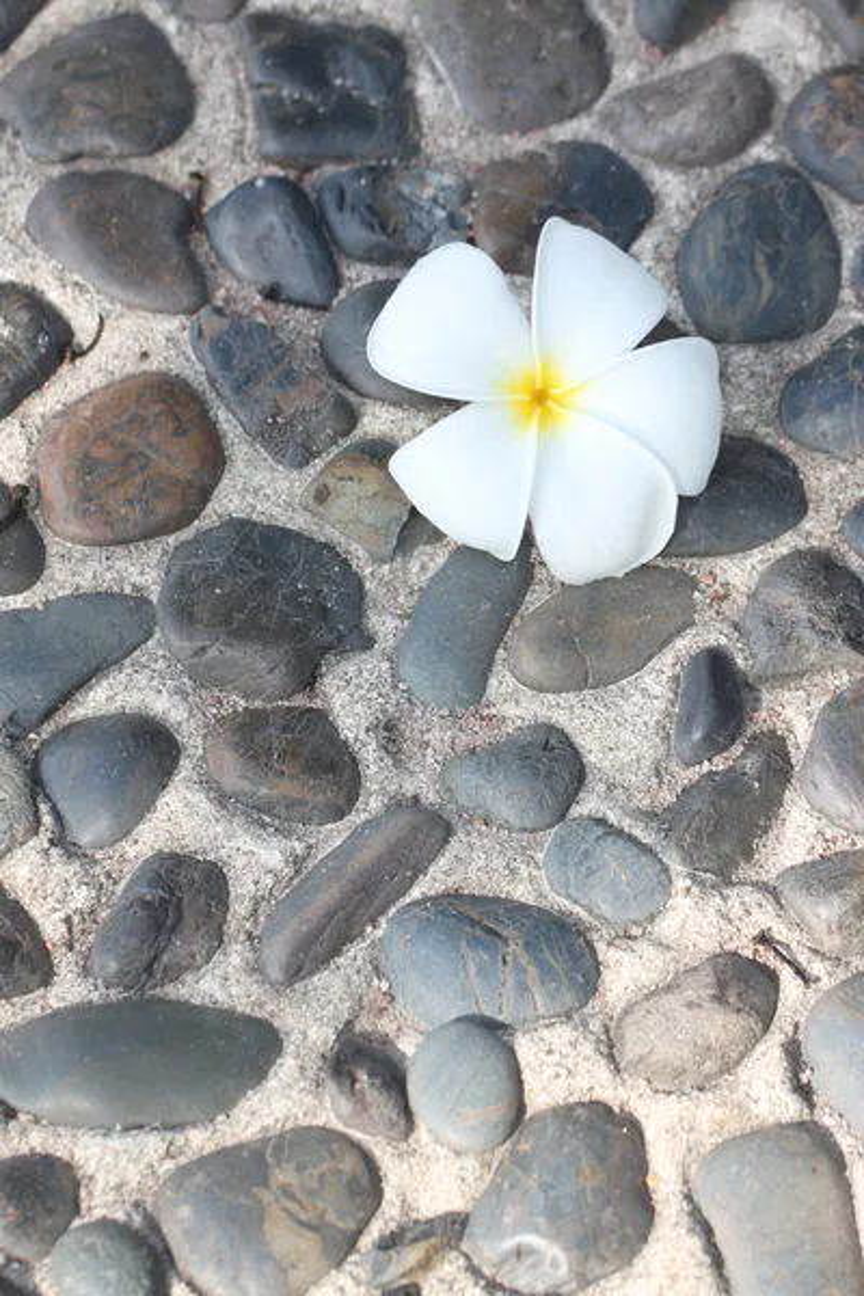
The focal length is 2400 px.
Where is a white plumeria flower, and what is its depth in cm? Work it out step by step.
Pixel: (551, 405)
Edge pixels: (422, 262), (668, 538)
Apparent size = sqrt((668 - 422)^2 + (538 - 262)^2) = 370 px
Actual size ≈ 7.9 cm
Depth = focal length * actual size / apparent size = 2400 * 7.9 / 370 = 51.2 cm
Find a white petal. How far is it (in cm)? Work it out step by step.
Pixel: (599, 502)
Edge pixels: (579, 415), (614, 575)
Apparent size = sqrt((614 - 579)^2 + (575 - 415)^2) = 164 px
Actual size ≈ 3.5 cm
Depth = focal length * actual size / apparent size = 2400 * 3.5 / 164 = 51.2 cm
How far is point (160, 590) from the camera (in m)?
0.531
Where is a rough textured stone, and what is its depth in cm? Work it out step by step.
Pixel: (348, 891)
Edge pixels: (262, 970), (435, 813)
Apparent size = sqrt((435 - 262)^2 + (970 - 813)^2) = 234 px
Actual size ≈ 5.0 cm
Depth = focal length * actual size / apparent size = 2400 * 5.0 / 234 = 51.3 cm
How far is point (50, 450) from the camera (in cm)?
53.7
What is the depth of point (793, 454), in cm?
54.3
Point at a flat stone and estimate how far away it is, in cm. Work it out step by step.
Pixel: (487, 962)
Edge pixels: (381, 951), (597, 970)
Apparent size = sqrt((597 - 381)^2 + (970 - 951)^2) = 217 px
Actual size ≈ 4.5 cm
Depth = focal length * actual size / apparent size = 2400 * 4.5 / 217 = 49.8 cm
